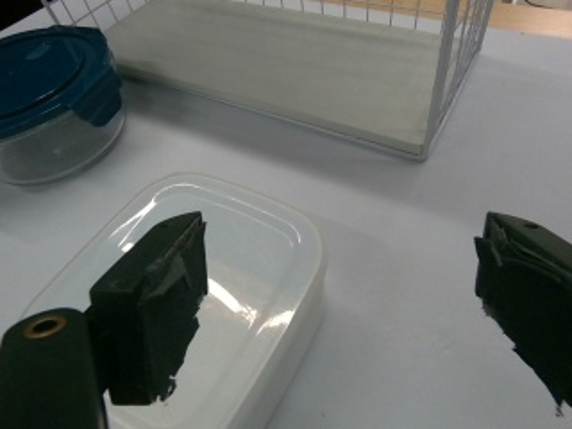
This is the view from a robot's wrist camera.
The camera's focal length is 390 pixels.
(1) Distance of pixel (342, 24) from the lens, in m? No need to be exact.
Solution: 0.39m
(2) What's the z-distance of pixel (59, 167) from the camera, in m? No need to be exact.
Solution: 0.32m
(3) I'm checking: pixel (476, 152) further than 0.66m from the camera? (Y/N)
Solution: N
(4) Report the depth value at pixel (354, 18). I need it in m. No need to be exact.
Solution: 0.40m
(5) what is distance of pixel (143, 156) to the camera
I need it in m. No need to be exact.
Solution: 0.34m
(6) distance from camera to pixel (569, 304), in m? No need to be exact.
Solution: 0.07m
